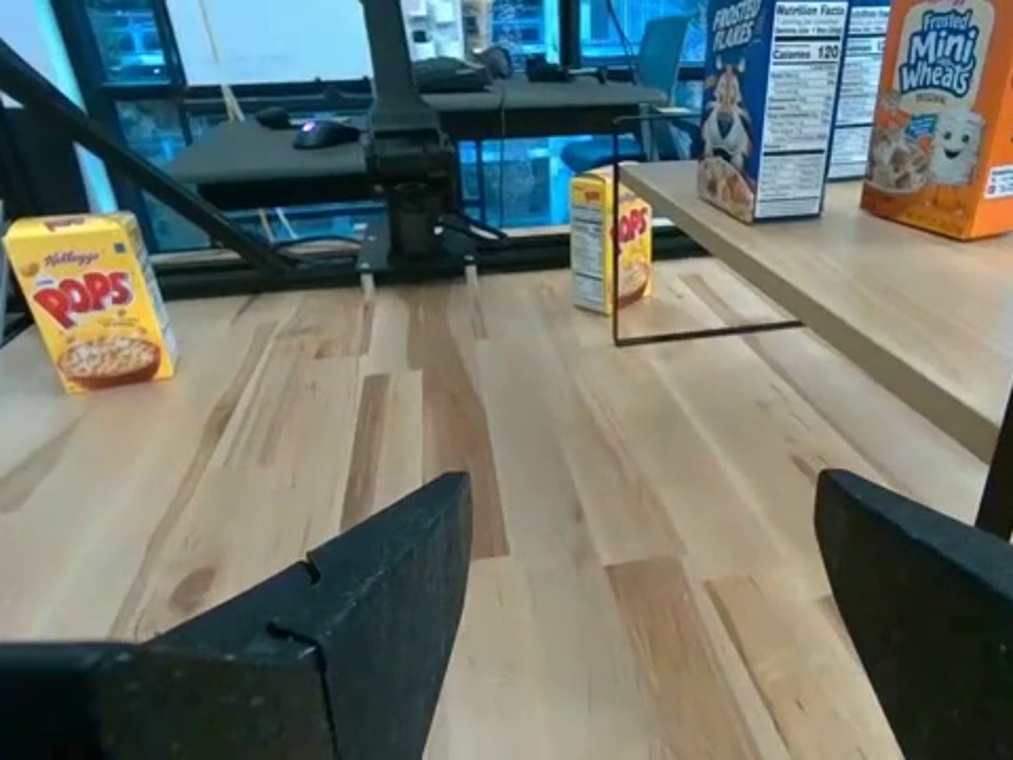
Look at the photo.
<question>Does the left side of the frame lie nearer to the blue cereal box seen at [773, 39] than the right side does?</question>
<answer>no</answer>
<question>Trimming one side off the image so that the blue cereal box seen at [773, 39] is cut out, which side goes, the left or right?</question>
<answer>right</answer>
